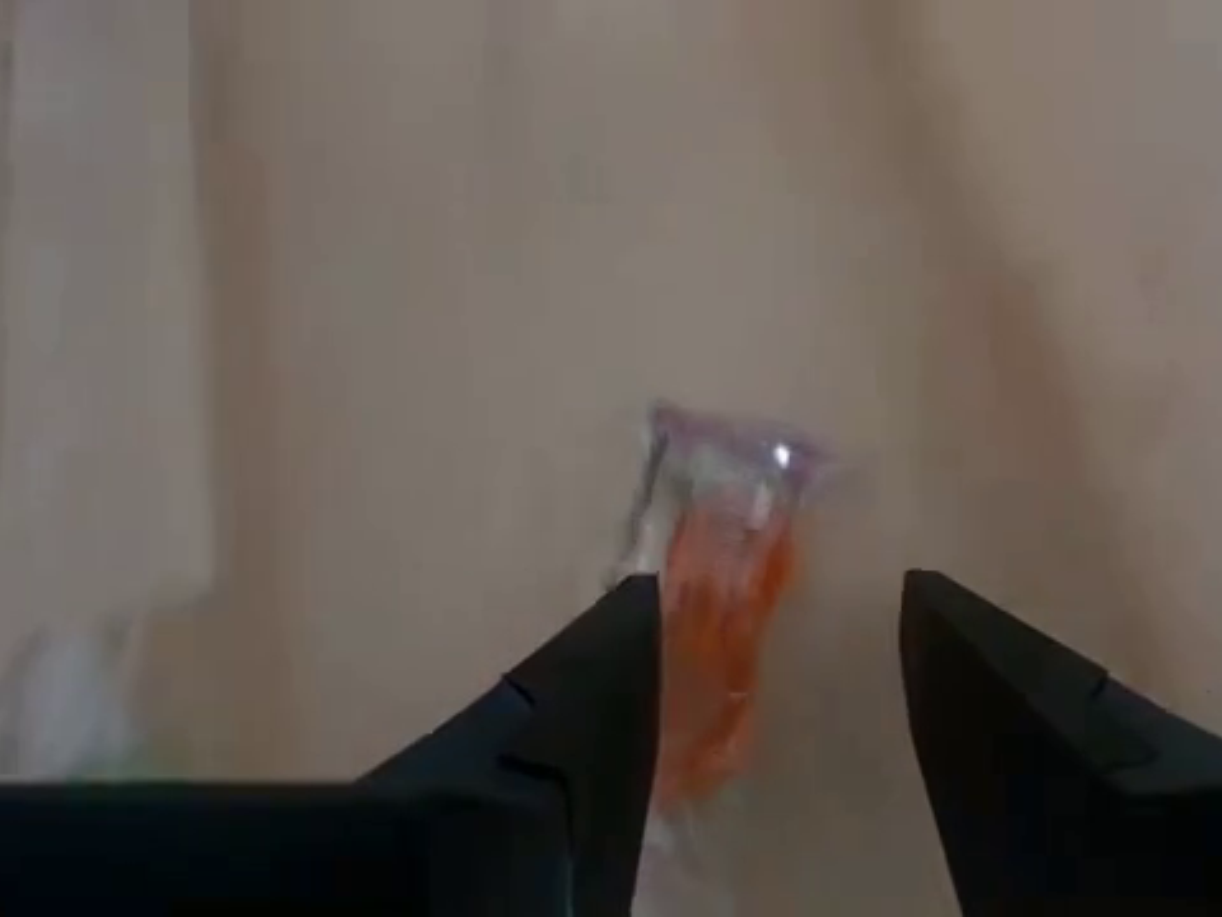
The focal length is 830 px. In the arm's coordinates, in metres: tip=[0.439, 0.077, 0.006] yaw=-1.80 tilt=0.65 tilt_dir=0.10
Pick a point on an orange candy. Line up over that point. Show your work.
Orange candy: at (716, 612)
Where the gripper would land: (777, 611)
Gap right in the image ≈ -0.008 m
Gap up in the image ≈ 0.000 m
Image right, in the arm's axes = (cos(yaw), sin(yaw)) = (cos(-1.80), sin(-1.80)) = (-0.227, -0.974)
Image up, in the arm's axes = (-sin(yaw), cos(yaw)) = (0.974, -0.227)
Move = gap right × image right + gap up × image up = -0.008 × (-0.227, -0.974) + 0.000 × (0.974, -0.227) = (0.002, 0.008) m
New position = tip + move = (0.439, 0.077) + (0.002, 0.008) = (0.441, 0.085) m
Distance to move = √(0.002² + 0.008²) = 0.008 m
Lined up before the move (within 0.02 m)? 0.008 < 0.02, so yes
